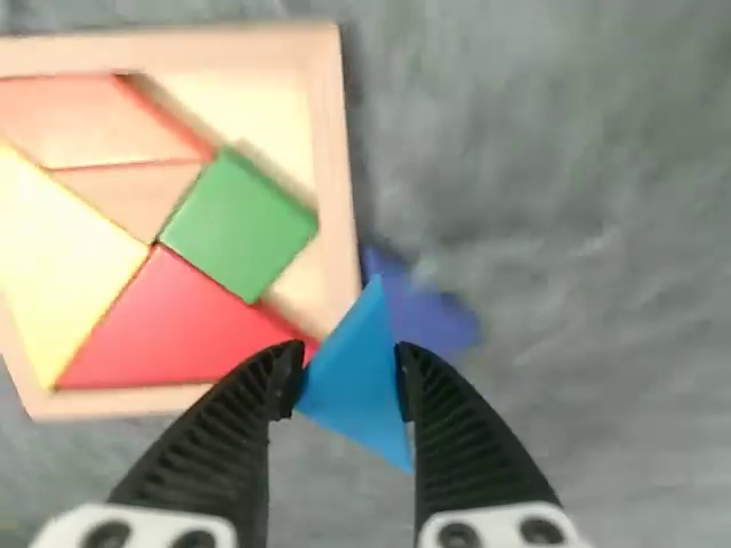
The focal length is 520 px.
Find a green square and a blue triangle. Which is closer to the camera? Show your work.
Green square: at (238, 226), depth ≈ 16.9 cm
Blue triangle: at (360, 365), depth ≈ 12.1 cm
Comparison: 12.1 < 16.9
Closer to the camera: blue triangle
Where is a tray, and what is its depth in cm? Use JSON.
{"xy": [329, 137], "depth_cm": 16.0}
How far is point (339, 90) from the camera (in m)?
0.15
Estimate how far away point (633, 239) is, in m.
0.18
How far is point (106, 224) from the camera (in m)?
0.17
